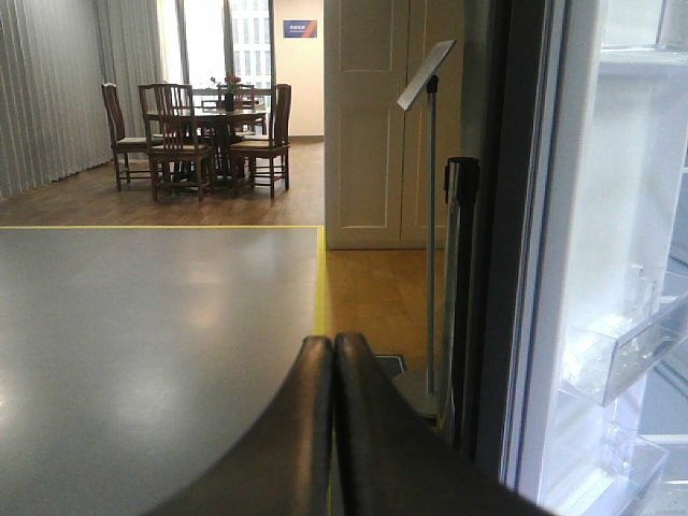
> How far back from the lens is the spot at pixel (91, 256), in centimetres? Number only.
341.5
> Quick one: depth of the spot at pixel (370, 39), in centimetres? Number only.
330.2
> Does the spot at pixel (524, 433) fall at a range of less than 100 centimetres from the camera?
Yes
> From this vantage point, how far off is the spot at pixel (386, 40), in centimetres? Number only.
330.1
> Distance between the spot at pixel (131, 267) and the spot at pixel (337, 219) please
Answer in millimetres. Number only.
1338
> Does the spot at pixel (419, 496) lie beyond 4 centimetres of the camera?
Yes
